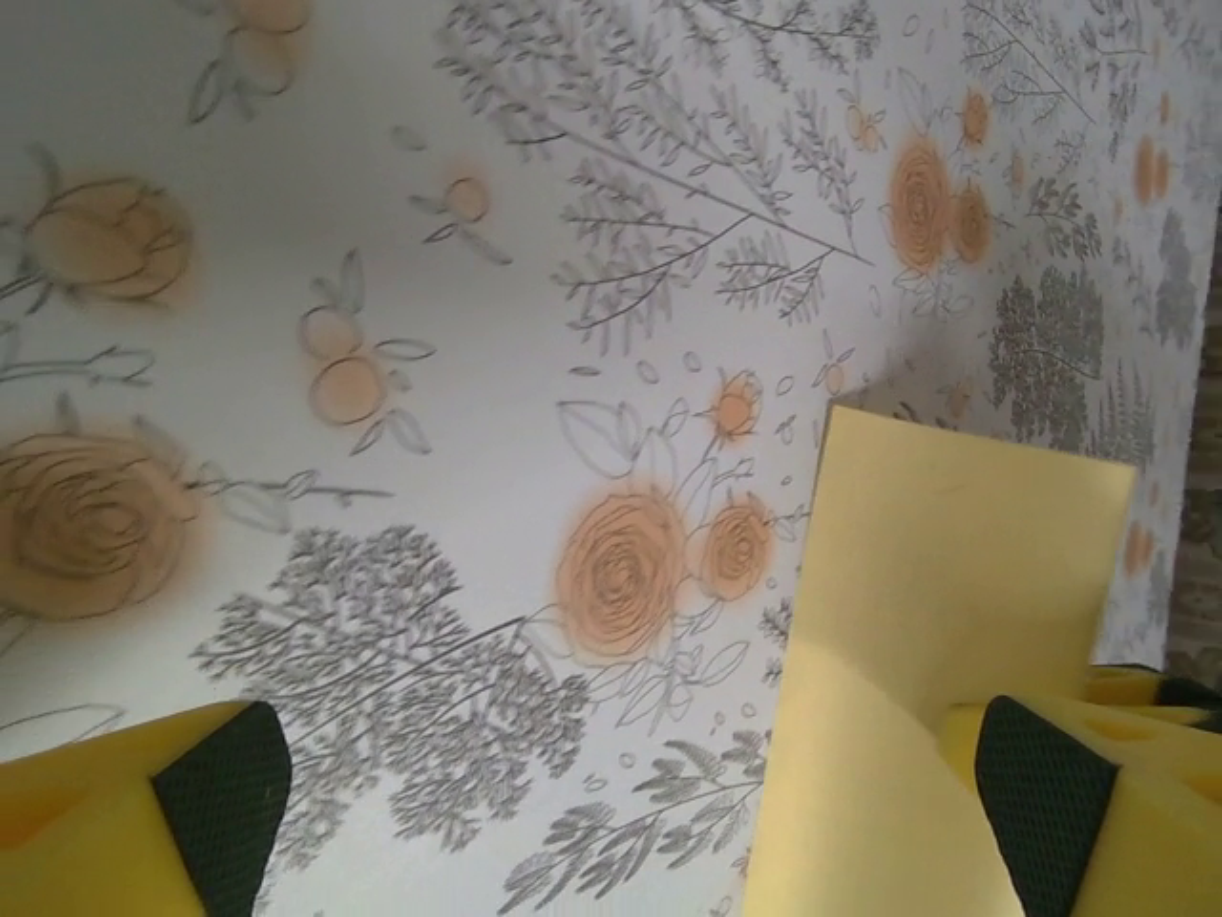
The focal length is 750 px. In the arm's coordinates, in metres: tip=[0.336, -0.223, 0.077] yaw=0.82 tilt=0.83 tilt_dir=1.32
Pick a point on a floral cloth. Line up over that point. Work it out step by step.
Floral cloth: pixel (478, 383)
Going straight down, the gripper lands at: (403, 628)
Error right in the image ≈ 0.016 m
Error up in the image ≈ 0.045 m
Image right, in the arm's axes = (cos(yaw), sin(yaw)) = (cos(0.82), sin(0.82)) = (0.682, 0.731)
Image up, in the arm's axes = (-sin(yaw), cos(yaw)) = (-0.731, 0.682)
Move = error right × image right + error up × image up = 0.016 × (0.682, 0.731) + 0.045 × (-0.731, 0.682) = (-0.022, 0.042) m
New position = tip + move = (0.336, -0.223) + (-0.022, 0.042) = (0.314, -0.181) m
Length of the move = √((-0.022)² + 0.042²) = 0.047 m
Already lined up (within 0.02 m)? 0.047 ≥ 0.02, so no
